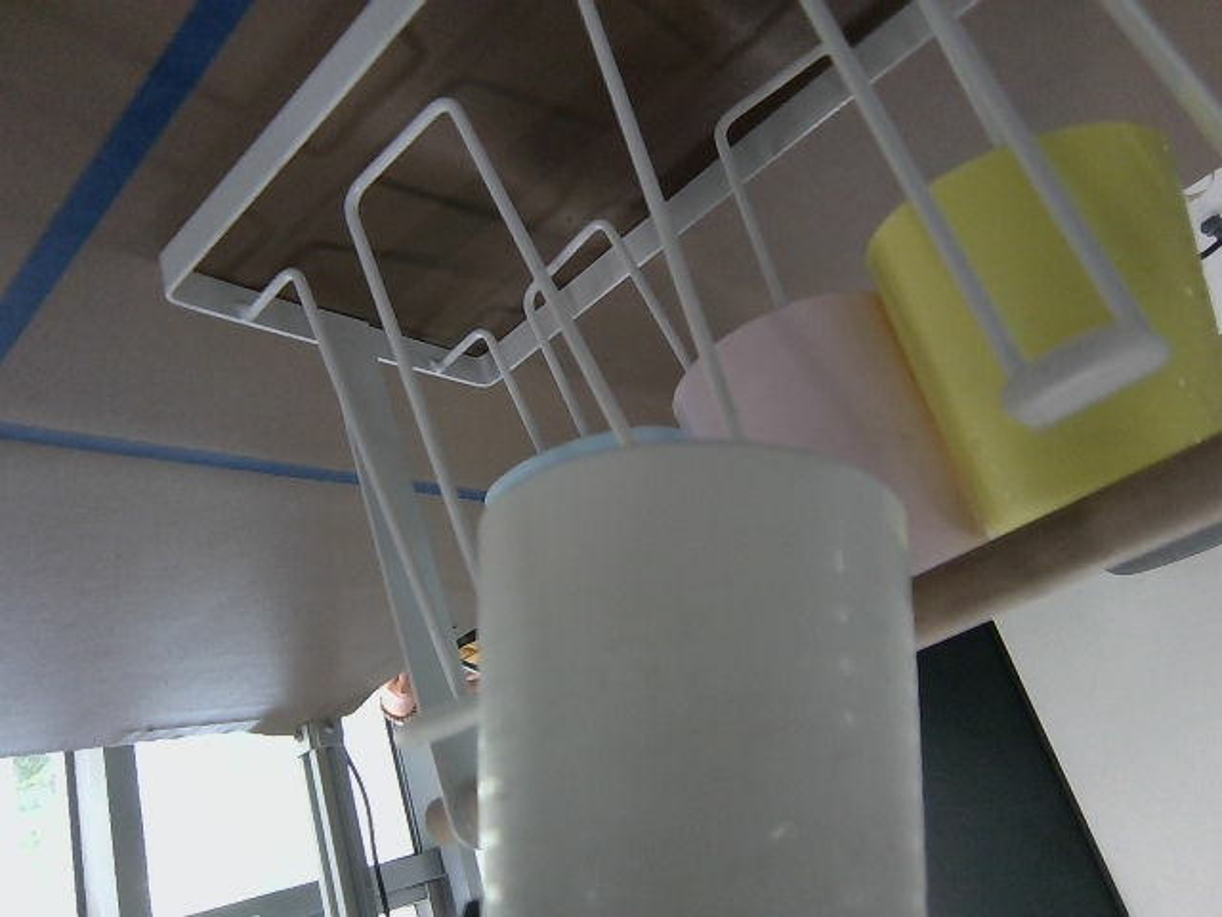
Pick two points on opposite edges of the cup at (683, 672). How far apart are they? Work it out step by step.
Physical size: about 5.7 cm
Edge pixels: (484, 672), (915, 672)
Size in pixels = 915 - 484 = 431 px
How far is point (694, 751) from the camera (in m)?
0.098
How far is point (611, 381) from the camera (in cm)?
41.0
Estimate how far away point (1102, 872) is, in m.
0.487
